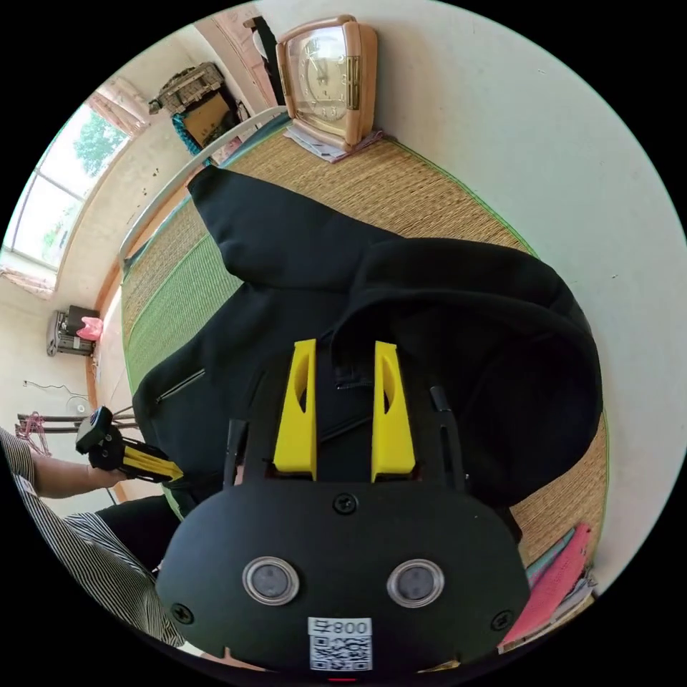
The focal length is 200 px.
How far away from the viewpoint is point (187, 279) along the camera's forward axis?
35.5cm

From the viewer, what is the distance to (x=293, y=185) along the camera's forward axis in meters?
0.32

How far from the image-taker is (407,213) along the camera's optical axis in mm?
251

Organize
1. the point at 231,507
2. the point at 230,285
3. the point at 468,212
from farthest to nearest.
the point at 230,285 → the point at 468,212 → the point at 231,507

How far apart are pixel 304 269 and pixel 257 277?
78mm

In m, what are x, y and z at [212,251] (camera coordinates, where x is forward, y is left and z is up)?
(0.344, 0.284, 0.208)

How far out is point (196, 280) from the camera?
347 mm

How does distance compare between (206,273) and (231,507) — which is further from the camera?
(206,273)

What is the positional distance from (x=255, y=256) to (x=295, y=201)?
12.8cm

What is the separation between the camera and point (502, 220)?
217 mm

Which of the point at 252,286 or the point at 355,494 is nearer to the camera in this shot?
the point at 355,494

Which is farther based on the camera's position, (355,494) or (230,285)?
(230,285)

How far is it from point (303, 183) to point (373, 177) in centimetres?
14.1

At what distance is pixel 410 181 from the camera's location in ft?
0.86

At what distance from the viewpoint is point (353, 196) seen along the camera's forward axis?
0.925 ft

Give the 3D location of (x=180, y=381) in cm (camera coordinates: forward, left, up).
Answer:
(30.1, 31.1, -6.1)

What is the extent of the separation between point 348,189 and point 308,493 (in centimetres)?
40.0

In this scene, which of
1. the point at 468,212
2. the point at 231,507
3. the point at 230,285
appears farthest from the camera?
the point at 230,285

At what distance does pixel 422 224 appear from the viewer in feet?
0.81

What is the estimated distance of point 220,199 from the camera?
343 mm

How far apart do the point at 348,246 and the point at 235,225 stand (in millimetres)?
254

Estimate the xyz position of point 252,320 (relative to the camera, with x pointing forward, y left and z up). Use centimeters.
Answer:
(26.5, 13.0, 4.1)

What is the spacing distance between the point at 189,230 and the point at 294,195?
0.33 m
